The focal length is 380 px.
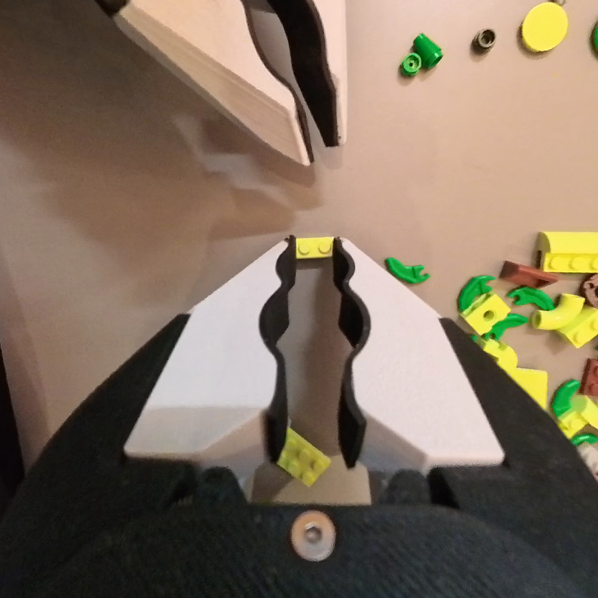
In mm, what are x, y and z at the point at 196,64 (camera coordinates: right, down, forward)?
(-24, -57, 88)

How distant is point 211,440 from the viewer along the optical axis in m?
0.068

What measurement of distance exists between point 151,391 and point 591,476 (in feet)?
0.258

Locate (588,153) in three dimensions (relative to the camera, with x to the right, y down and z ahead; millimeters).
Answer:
(116, -59, 140)

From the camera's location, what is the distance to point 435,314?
0.308 feet

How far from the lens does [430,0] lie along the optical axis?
0.434 feet

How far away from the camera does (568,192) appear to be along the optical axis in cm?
14.5

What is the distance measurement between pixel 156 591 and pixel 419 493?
3.7 cm

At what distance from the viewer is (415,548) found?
0.165ft

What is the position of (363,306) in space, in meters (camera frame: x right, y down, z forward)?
(0.017, 0.001, 0.097)

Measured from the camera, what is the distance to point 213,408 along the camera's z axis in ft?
0.241

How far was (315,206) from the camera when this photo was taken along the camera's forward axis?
0.512 ft

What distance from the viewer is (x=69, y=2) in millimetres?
144

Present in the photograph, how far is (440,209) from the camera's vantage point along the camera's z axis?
151 millimetres
